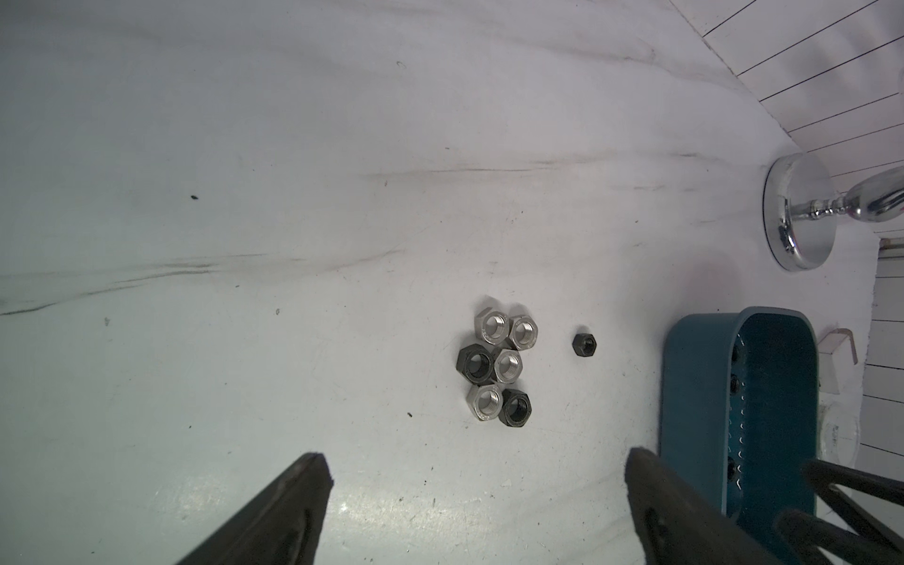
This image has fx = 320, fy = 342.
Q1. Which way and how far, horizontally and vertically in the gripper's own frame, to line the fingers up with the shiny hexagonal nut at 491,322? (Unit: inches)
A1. It's 0.8 inches right and 1.8 inches down.

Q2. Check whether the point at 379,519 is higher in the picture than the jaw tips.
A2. No.

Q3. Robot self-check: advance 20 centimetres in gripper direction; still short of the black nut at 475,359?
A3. No.

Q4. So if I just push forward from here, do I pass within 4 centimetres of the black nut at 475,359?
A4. No.

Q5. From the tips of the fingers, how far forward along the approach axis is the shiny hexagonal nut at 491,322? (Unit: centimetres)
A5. 14.0 centimetres ahead.

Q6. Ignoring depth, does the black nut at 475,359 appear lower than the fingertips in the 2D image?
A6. No.

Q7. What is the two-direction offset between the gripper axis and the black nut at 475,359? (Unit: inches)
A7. Move 0.3 inches right and 2.5 inches down.

